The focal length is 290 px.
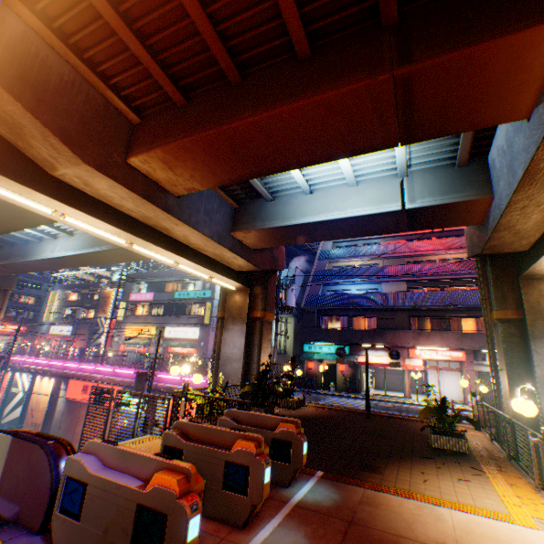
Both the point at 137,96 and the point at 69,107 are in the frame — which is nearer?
the point at 69,107

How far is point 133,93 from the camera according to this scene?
324 inches

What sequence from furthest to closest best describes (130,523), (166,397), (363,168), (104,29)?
(363,168) → (166,397) → (104,29) → (130,523)

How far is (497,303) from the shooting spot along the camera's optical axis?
1205cm

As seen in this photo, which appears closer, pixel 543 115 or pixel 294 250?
pixel 543 115

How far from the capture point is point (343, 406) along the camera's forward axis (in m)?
17.9

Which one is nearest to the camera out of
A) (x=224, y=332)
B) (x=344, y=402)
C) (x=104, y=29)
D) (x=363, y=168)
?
(x=104, y=29)

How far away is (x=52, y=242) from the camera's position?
19.6 metres

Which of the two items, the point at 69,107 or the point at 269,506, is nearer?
the point at 269,506

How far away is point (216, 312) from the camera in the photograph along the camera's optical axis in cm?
3516

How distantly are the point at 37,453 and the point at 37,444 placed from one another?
127 millimetres

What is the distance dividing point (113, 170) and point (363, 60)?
6.71 m

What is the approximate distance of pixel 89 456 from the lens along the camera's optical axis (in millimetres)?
4009

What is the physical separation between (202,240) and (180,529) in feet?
32.6

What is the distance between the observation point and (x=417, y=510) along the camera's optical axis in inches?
209

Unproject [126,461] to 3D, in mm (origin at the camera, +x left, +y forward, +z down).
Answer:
(1871, 3828, 2436)

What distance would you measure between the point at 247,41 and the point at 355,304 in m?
23.3

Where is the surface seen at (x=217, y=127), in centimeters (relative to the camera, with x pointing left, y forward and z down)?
(134, 714, -354)

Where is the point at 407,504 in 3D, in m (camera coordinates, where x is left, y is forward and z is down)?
(-2.55, 5.53, 4.37)

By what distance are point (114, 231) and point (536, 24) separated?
36.9ft

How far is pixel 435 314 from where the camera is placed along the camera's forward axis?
972 inches

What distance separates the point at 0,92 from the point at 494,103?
10.0 m

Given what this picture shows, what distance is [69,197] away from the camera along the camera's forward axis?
329 inches
